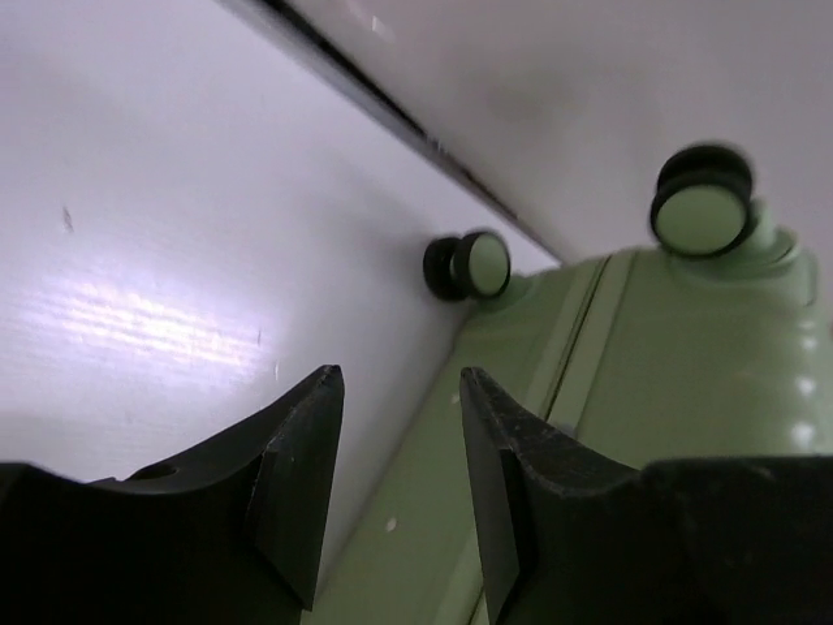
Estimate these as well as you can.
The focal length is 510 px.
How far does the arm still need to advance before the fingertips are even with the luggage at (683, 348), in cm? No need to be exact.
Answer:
About 8 cm.
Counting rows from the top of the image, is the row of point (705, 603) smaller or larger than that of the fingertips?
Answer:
The row number is larger for point (705, 603).
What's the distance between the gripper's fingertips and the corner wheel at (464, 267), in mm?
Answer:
Distance is 264 mm.
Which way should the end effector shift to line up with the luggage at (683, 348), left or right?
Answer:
Right.
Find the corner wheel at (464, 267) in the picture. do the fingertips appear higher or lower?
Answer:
The fingertips are lower in the picture.
